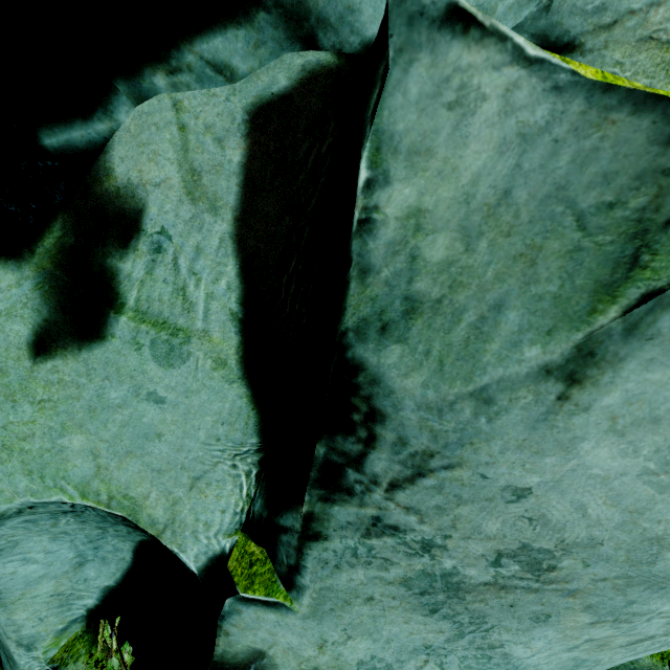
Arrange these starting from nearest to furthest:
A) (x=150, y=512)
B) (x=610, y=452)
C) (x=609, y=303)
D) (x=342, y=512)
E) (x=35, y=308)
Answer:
(x=609, y=303)
(x=610, y=452)
(x=342, y=512)
(x=35, y=308)
(x=150, y=512)

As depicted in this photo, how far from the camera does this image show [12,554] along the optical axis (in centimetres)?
170

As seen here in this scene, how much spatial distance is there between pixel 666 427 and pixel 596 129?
2.26ft

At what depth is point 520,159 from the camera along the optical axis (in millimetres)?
778

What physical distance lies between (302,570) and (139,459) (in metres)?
0.75

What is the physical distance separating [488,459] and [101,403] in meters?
1.38

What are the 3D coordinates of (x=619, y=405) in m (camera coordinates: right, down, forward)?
(0.65, 0.16, 0.77)

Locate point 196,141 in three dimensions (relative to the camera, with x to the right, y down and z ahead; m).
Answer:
(-0.50, -0.70, 1.22)

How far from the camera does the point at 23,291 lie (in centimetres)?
125

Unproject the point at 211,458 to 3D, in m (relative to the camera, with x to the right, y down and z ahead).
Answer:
(-0.48, 0.48, 1.31)

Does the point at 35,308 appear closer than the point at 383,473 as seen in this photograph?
No

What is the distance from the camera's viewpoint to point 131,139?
122 centimetres

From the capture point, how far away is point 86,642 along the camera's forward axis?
7.46ft

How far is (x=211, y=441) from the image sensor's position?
1298 millimetres

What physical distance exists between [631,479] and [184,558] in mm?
1583

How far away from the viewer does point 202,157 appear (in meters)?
1.23

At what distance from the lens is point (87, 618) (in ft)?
7.57

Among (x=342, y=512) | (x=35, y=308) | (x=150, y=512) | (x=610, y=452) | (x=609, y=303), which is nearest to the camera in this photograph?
(x=609, y=303)

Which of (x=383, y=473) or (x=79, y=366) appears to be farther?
(x=79, y=366)

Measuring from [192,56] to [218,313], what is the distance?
86 cm

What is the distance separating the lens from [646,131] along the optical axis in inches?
27.0

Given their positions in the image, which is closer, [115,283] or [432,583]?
[432,583]

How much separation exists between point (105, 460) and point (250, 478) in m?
0.58
